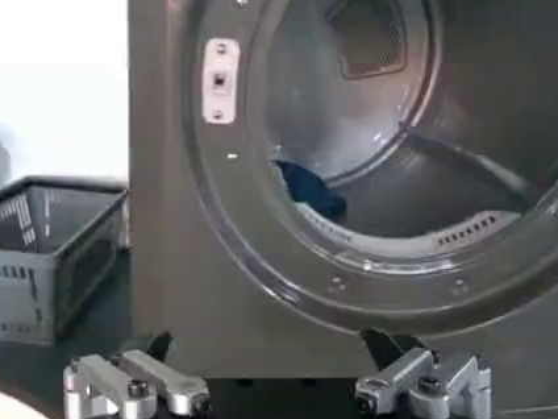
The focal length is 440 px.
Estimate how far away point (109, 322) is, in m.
0.08
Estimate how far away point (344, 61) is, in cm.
9.0
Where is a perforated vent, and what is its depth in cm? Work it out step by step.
Position in the image: (366, 16)
Opposite edges: (337, 35), (401, 16)
Size in the image = √((401 - 337)² + (35 - 16)²) = 67 px
Real size ≈ 1.3 cm
Depth = focal length · real size / size in the image = 440 · 1.3 / 67 = 8.5 cm
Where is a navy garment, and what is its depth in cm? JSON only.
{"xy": [311, 193], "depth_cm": 8.5}
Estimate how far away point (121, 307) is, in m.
0.08
